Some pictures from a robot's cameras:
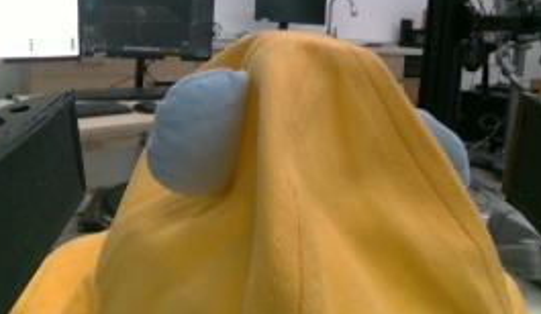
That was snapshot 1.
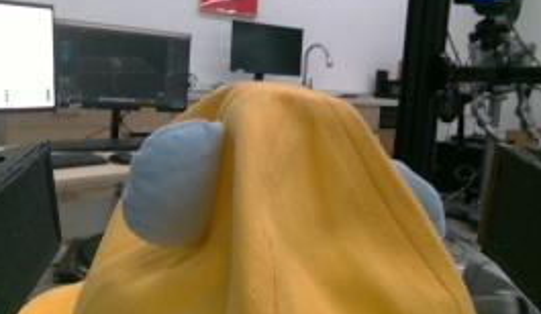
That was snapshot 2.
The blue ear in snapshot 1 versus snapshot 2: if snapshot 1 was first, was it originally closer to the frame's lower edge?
No
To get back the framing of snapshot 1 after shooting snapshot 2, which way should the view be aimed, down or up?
Down
